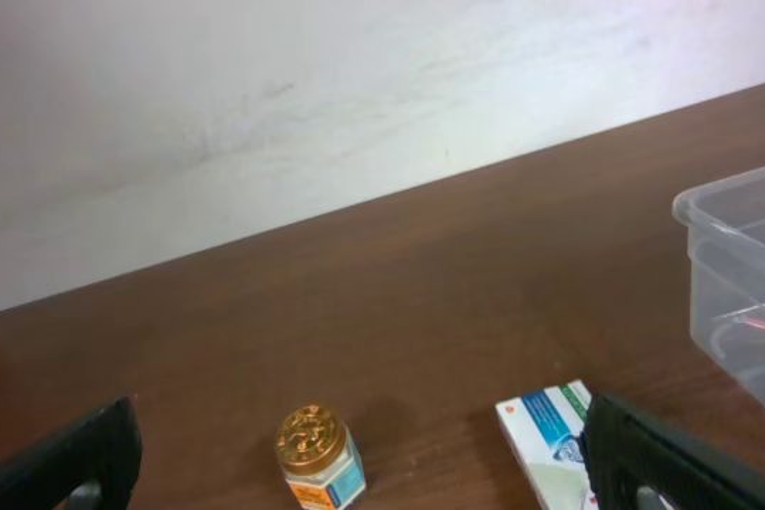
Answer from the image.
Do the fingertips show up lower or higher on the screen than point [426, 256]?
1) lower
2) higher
1)
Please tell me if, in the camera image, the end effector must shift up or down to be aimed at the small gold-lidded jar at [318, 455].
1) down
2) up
1)
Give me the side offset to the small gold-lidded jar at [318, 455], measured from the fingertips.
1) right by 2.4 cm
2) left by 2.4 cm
2)
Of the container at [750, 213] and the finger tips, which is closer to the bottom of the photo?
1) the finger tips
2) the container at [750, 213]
1)
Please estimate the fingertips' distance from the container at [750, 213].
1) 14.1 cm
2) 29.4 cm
2)
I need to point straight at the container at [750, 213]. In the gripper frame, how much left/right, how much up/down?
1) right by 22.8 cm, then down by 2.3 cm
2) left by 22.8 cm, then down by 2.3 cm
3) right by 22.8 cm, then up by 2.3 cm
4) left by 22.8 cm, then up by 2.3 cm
1)
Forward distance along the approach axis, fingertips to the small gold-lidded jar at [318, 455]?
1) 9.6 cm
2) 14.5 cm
1)
